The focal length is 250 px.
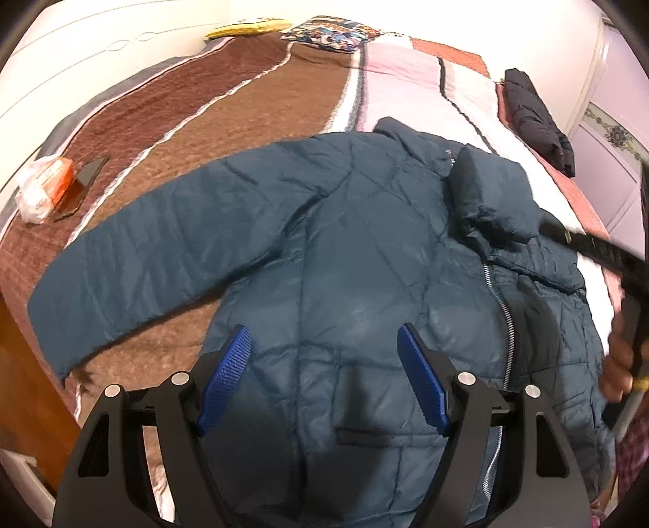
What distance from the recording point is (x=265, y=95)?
1.573 feet

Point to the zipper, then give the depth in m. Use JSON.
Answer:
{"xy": [503, 309], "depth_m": 0.206}

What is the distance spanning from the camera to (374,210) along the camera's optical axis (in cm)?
24.9

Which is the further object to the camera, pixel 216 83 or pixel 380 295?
pixel 216 83

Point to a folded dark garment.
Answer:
(535, 118)

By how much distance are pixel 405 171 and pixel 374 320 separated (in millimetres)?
227

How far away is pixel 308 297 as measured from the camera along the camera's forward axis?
185mm

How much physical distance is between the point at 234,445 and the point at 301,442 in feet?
0.140

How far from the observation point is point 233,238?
0.198m

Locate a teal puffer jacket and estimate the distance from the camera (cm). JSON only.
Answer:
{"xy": [365, 264], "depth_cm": 20.7}

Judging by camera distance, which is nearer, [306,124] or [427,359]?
[427,359]

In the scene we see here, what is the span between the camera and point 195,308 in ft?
0.652

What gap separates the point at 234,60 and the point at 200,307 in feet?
3.331

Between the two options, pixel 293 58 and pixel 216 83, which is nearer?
pixel 216 83

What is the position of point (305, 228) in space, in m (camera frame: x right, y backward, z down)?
(-0.015, -0.224, -0.033)

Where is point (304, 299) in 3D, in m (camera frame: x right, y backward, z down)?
(-0.013, -0.184, 0.025)

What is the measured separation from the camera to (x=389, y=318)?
0.602 ft

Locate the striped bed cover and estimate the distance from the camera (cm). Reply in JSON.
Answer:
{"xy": [243, 102], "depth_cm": 44.5}

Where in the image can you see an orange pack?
(44, 187)

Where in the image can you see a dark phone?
[80,182]

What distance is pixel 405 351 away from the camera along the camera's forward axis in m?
0.101

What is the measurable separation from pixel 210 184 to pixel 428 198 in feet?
0.838

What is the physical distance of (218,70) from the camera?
0.607 metres
